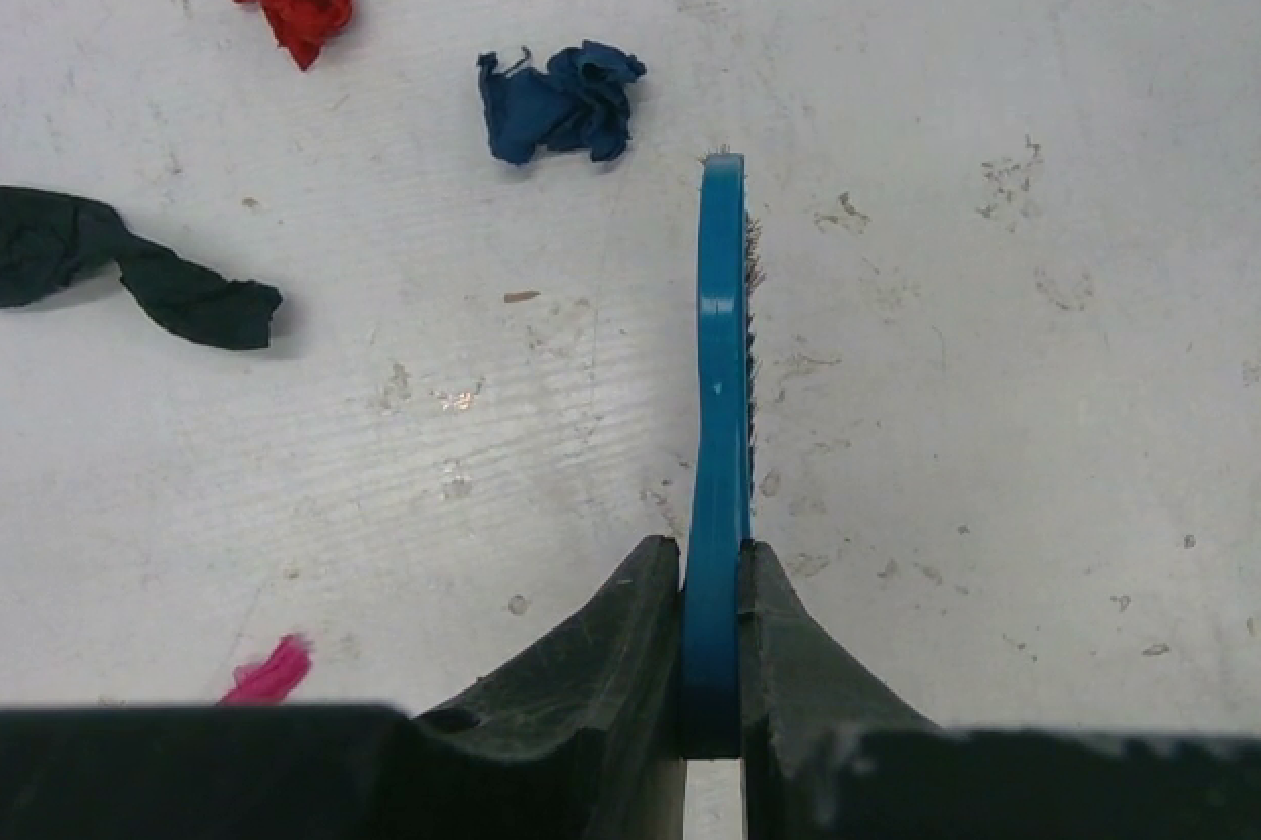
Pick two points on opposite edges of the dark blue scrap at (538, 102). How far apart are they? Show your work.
True size ~ 5.0 cm
Edge pixels: (485, 104), (627, 100)
Apparent size = sqrt((627 - 485)**2 + (104 - 100)**2) = 142 px
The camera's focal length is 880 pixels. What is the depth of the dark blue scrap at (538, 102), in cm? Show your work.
Distance = focal length * true size / apparent size = 880 * 5.0 / 142 = 31.0 cm
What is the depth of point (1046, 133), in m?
0.35
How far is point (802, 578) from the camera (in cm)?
32.6
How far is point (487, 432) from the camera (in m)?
0.31
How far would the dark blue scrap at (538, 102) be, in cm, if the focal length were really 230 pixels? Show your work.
Distance = focal length * true size / apparent size = 230 * 5.0 / 142 = 8.1 cm
